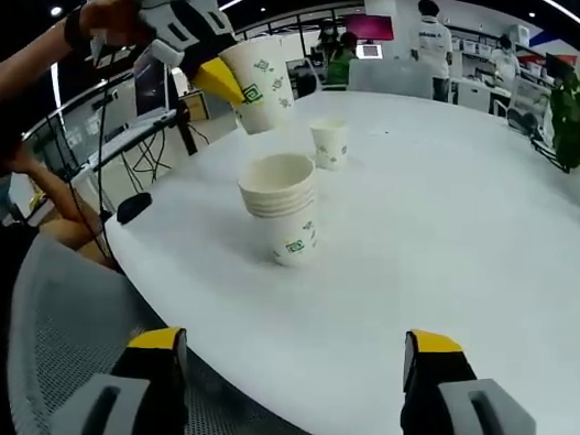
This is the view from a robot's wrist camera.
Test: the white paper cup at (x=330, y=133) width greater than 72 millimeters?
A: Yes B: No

B

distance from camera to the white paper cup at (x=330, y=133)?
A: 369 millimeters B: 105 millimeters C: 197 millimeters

A

